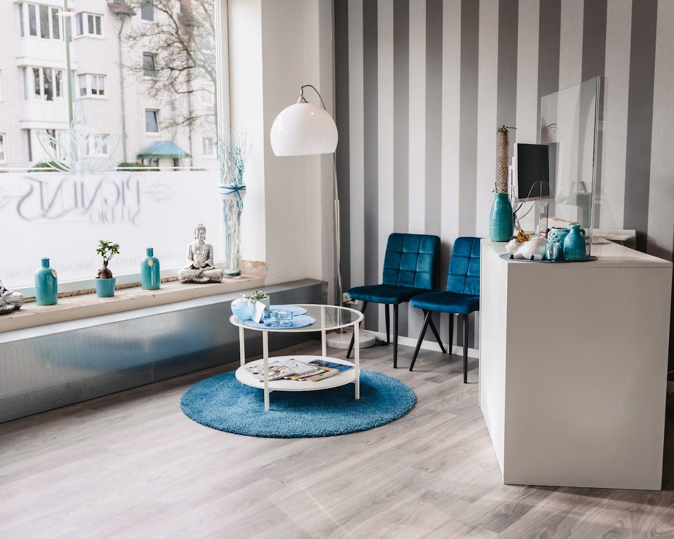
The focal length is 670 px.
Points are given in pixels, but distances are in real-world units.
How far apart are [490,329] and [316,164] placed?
2366 mm

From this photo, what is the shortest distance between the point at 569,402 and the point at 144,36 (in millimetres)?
3565

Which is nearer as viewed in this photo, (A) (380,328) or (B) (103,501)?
(B) (103,501)

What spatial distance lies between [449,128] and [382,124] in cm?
55

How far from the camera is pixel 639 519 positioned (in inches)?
95.2

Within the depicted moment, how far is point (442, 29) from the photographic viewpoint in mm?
4465

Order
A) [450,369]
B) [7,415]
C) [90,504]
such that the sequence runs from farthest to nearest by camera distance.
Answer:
[450,369] → [7,415] → [90,504]

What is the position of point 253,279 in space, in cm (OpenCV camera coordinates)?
(-60, 7, 484)

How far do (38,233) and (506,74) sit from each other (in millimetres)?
3063

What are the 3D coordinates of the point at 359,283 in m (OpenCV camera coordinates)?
(0.17, 0.11, 5.11)

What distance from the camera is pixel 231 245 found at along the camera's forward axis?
4855mm

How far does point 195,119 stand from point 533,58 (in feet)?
7.78

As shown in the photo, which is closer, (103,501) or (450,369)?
(103,501)

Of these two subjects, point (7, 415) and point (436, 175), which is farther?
point (436, 175)

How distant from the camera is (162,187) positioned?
15.3 ft

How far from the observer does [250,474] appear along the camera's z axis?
2.80m

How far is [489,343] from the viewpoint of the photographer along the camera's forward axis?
316 centimetres

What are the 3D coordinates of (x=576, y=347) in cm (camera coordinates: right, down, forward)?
(94, 31, 260)

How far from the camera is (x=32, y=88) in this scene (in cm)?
392

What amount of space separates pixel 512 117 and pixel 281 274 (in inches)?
79.3

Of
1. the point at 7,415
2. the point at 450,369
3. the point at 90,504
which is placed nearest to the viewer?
the point at 90,504

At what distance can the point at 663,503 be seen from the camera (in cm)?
253

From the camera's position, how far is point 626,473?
264cm
